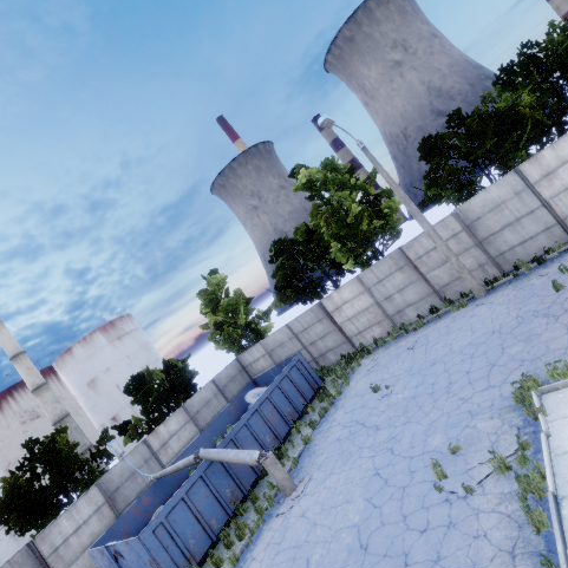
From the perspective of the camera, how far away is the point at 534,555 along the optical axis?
6.22 metres

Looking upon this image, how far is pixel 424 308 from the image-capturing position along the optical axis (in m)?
20.0

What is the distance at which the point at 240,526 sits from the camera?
1288 cm

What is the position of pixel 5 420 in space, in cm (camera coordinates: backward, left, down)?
(-7057, 5343, 2617)

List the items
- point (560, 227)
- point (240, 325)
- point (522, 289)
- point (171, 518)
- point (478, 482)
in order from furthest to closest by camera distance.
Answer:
point (240, 325), point (560, 227), point (522, 289), point (171, 518), point (478, 482)

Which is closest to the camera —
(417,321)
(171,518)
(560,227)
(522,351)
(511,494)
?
(511,494)

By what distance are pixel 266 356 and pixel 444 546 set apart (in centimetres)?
1921

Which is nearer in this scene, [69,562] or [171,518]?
[171,518]

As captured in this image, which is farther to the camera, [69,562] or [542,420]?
[69,562]

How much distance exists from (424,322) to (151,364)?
152 feet

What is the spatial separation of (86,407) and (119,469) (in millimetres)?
40362

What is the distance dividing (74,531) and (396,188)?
20.5 metres

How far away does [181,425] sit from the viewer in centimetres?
2198

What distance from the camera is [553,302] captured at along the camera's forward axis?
1269 cm

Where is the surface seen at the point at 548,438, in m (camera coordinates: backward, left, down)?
(-8.02, -5.30, 3.10)

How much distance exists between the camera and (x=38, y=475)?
1804cm

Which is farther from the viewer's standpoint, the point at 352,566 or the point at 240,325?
the point at 240,325

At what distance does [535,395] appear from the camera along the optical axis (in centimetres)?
917

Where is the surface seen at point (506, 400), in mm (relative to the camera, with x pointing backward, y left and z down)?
(-9926, -5550, 2921)

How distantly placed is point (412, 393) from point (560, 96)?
18.8m

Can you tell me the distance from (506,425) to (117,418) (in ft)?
174

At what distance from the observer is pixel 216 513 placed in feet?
44.7

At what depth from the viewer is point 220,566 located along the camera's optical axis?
11832 millimetres
